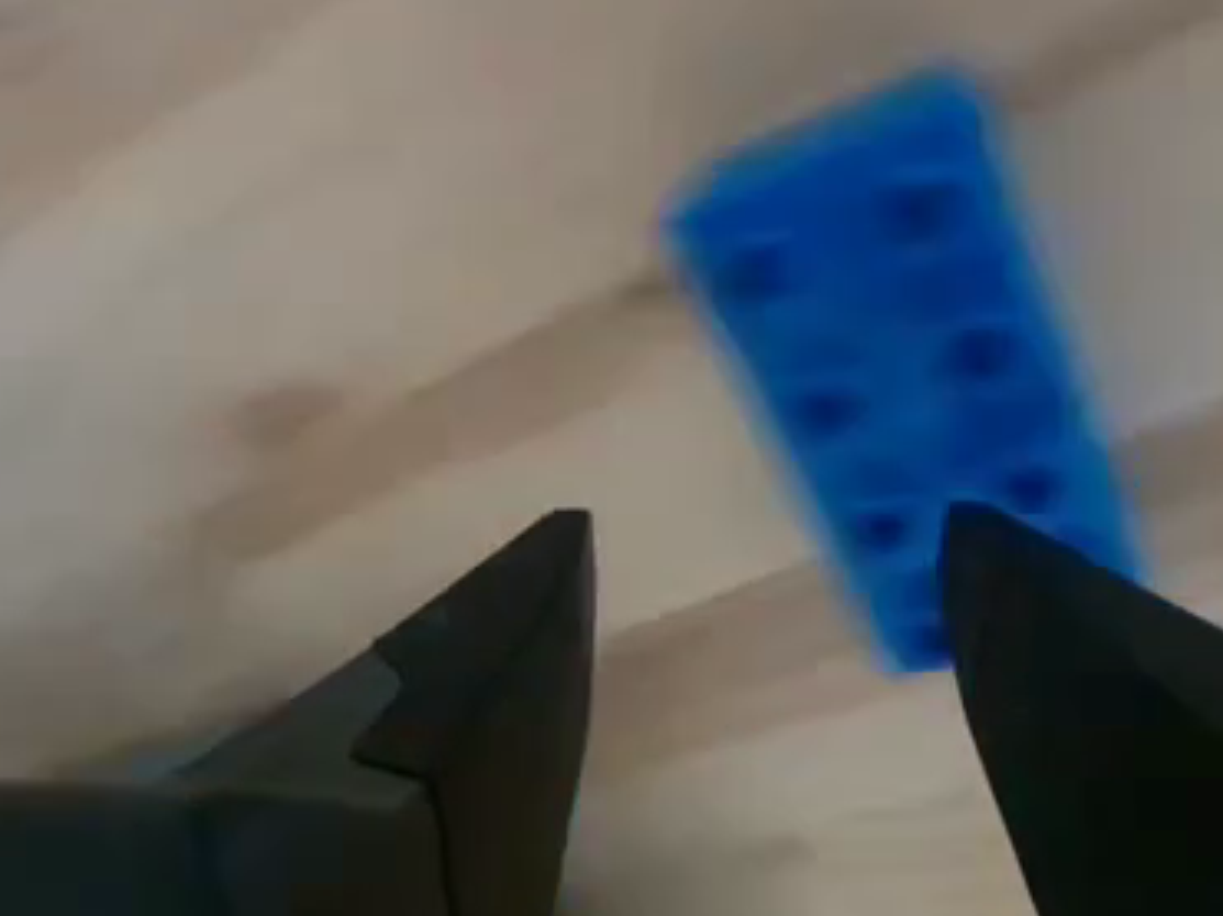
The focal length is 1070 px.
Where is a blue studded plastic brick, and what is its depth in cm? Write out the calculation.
Pixel: (862, 268)
Edge pixels: (776, 435), (1049, 318)
Size in the image = sqrt((1049 - 776)^2 + (435 - 318)^2) = 297 px
Real size ≈ 3.3 cm
Distance from the camera = focal length * real size / size in the image = 1070 * 3.3 / 297 = 11.9 cm
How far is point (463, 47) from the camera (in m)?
0.132
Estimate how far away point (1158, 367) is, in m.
0.136
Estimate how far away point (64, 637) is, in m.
0.197
